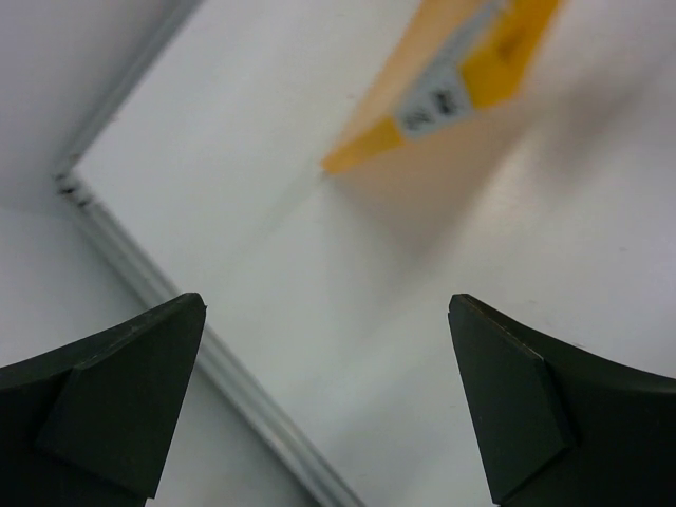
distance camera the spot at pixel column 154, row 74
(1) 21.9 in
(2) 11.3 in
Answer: 1
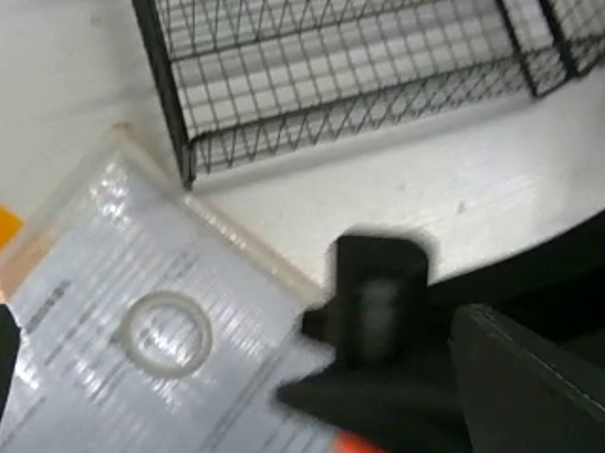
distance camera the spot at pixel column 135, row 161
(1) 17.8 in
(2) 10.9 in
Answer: 1
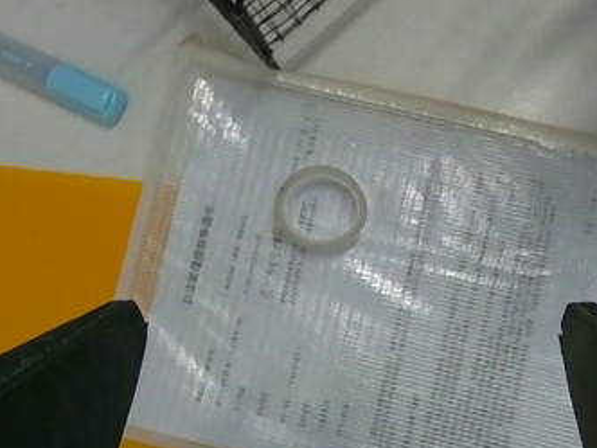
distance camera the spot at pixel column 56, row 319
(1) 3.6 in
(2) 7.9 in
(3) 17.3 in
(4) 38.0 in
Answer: 3
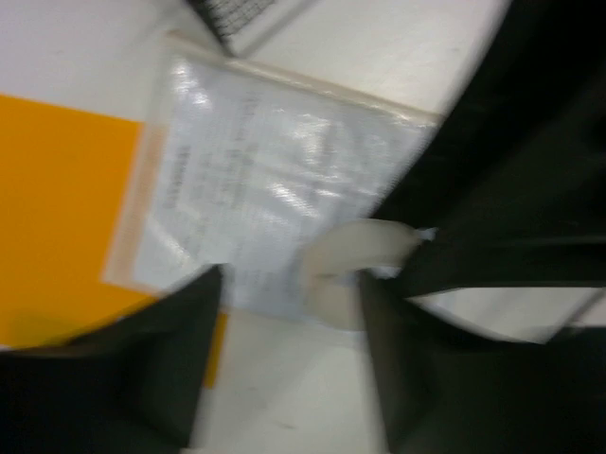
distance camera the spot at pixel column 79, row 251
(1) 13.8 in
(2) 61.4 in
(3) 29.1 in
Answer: 1
